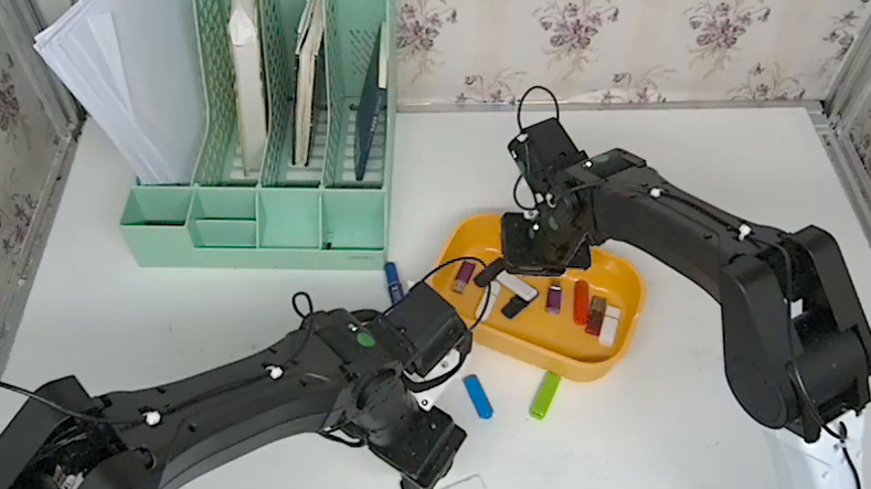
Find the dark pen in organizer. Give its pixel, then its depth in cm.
(360, 161), 112.2 cm
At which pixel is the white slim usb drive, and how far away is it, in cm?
(526, 474), 88.2 cm
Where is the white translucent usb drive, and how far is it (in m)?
(464, 488), 0.867 m
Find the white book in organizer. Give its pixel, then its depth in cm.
(252, 145), 107.5 cm
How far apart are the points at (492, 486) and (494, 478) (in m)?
0.010
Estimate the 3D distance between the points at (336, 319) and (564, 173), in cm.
27.0
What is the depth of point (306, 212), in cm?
104.1
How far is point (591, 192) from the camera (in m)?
0.734
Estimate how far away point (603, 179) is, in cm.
73.7
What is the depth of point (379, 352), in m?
0.620
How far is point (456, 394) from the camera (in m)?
0.939
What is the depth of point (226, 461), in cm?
52.4
